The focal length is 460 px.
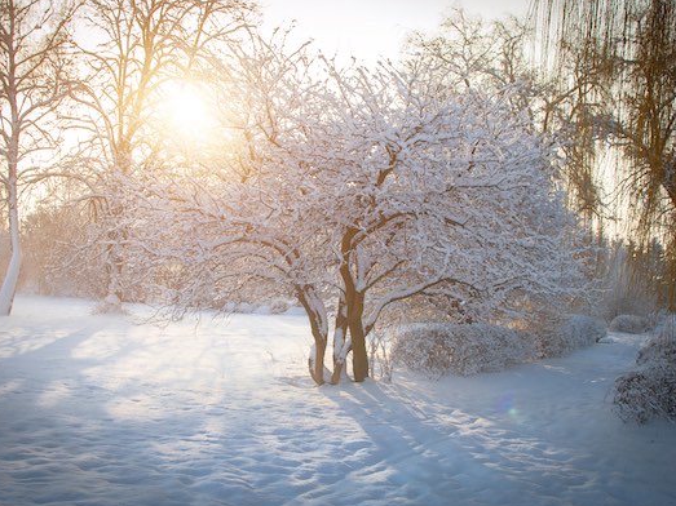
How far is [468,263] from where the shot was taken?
6468 millimetres

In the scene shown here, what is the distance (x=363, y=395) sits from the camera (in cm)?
749

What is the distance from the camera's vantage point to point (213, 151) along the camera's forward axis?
7748 millimetres

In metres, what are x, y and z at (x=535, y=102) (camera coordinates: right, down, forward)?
(5.52, -4.20, 12.82)

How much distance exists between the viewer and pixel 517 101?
13.1 meters

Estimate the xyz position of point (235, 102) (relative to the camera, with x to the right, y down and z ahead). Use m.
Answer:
(-1.63, -2.40, 7.35)

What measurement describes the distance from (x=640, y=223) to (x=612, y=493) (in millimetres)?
2493

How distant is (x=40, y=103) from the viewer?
49.1ft

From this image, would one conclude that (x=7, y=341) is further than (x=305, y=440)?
Yes

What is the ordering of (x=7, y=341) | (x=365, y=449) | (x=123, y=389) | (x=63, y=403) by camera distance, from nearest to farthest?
(x=365, y=449)
(x=63, y=403)
(x=123, y=389)
(x=7, y=341)

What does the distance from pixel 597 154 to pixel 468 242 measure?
11.7 ft

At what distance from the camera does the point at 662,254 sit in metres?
3.58

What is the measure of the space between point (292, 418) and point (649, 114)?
525 centimetres

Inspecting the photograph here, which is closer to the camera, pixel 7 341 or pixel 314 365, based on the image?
pixel 314 365

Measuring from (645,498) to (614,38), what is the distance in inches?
150

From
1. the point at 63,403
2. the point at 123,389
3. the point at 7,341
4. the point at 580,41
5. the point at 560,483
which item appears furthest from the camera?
the point at 7,341

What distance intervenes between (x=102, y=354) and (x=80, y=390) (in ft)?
11.9

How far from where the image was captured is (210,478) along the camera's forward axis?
13.4ft

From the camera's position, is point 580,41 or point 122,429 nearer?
point 580,41

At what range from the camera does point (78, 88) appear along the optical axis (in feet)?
53.3

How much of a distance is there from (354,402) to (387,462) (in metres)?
2.39

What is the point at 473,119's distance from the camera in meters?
6.80

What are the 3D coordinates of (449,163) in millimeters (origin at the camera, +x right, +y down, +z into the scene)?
(1544, -1247, 6380)
